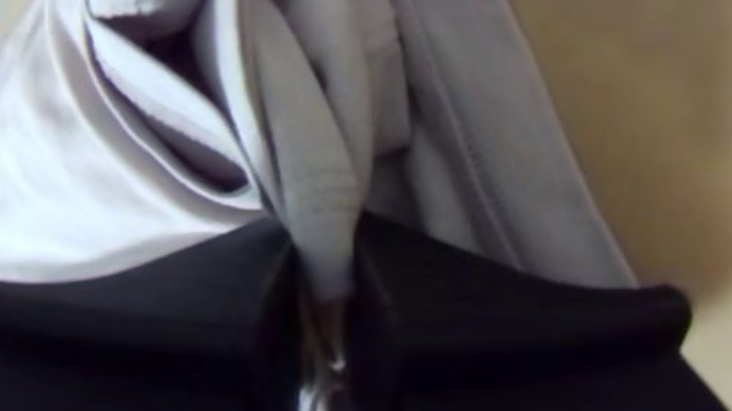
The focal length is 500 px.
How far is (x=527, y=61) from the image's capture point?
94mm

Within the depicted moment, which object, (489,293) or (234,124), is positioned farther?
(234,124)

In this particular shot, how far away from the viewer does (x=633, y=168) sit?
0.09 meters

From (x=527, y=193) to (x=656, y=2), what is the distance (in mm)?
47

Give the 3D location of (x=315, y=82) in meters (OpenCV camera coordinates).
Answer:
(-0.010, -0.024, 0.095)

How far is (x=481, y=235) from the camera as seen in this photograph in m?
0.10

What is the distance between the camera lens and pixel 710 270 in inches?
3.48

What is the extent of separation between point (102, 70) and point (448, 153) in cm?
9.2

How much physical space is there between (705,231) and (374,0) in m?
0.09

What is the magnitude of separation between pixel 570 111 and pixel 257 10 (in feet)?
0.22

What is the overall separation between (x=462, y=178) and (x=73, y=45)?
4.52 inches

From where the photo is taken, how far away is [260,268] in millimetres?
68

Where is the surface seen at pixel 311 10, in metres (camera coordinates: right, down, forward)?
(-0.011, -0.040, 0.096)

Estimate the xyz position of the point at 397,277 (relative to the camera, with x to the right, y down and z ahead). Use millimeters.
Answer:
(4, 9, 65)

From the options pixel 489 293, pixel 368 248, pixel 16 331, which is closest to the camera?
pixel 16 331

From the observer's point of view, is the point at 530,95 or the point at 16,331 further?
the point at 530,95

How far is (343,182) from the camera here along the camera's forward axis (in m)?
0.09

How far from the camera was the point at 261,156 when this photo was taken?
0.310 feet

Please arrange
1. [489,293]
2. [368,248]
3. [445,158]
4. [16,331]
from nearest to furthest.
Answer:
[16,331] < [489,293] < [368,248] < [445,158]

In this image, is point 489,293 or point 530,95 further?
point 530,95

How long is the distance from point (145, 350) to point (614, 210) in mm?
90

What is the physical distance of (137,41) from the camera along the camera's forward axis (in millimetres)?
110

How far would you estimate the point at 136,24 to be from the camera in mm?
107
